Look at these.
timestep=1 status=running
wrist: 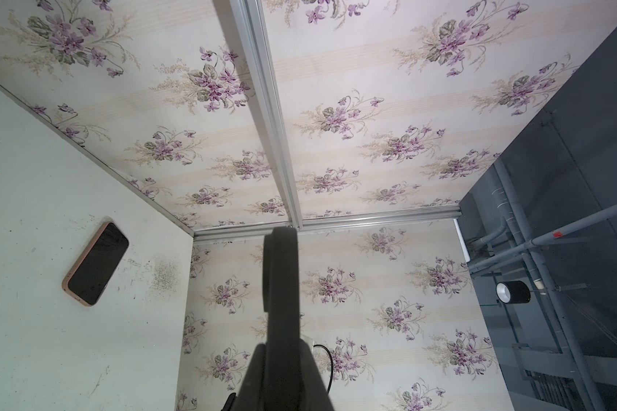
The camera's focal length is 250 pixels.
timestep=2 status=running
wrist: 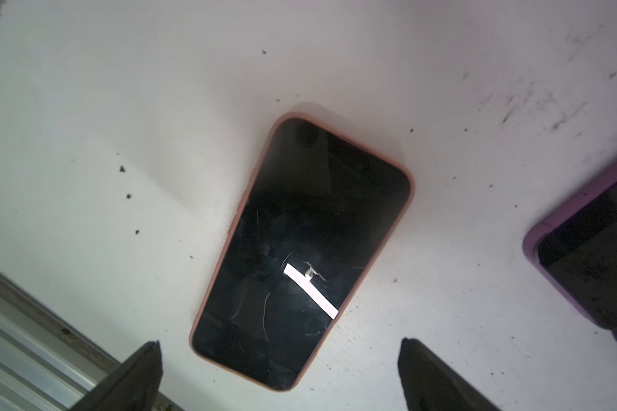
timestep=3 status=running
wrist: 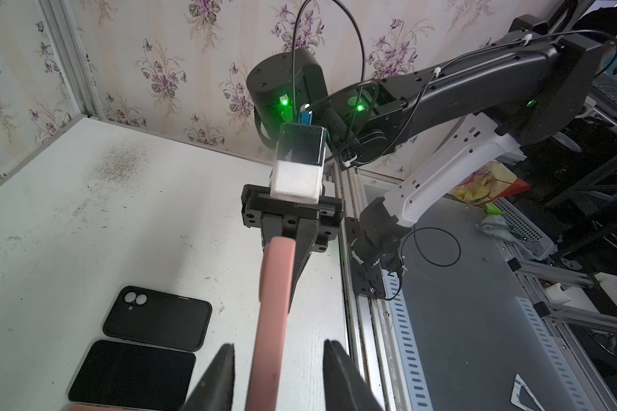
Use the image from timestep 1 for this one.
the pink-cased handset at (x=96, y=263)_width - 72 mm
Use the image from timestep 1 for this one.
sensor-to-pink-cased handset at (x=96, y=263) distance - 476 mm
